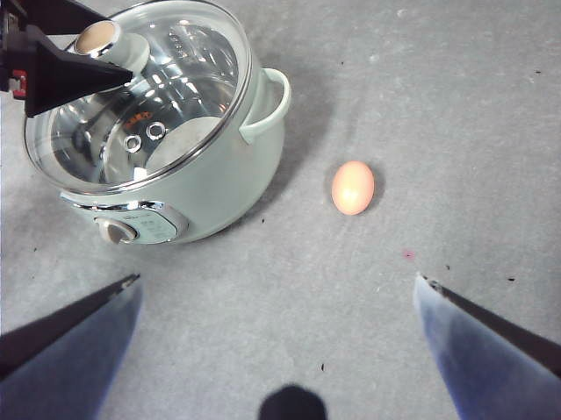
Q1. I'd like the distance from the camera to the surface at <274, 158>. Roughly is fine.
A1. 42 centimetres

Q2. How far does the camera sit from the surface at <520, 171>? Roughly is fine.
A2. 39 centimetres

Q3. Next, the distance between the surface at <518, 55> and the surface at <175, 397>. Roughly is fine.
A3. 52 centimetres

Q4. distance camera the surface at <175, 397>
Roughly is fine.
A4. 38 centimetres

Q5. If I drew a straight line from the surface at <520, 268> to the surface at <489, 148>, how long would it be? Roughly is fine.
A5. 13 centimetres

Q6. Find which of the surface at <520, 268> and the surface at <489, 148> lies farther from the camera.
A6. the surface at <489, 148>

